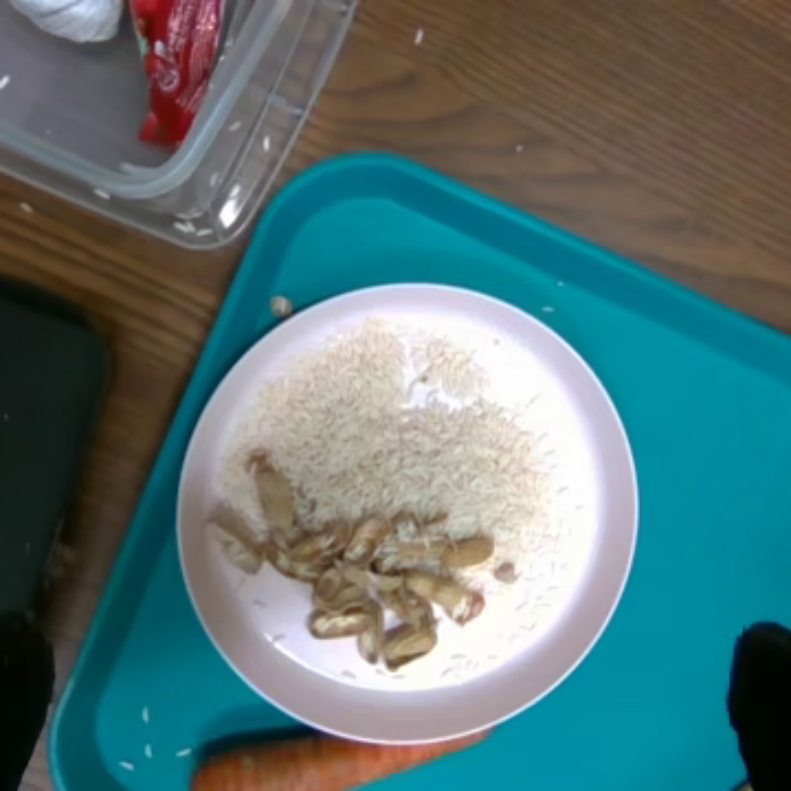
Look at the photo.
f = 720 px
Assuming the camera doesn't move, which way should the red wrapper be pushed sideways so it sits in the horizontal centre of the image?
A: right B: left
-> A: right
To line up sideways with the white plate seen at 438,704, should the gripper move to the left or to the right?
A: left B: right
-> B: right
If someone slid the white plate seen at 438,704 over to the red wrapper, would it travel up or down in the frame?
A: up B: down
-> A: up
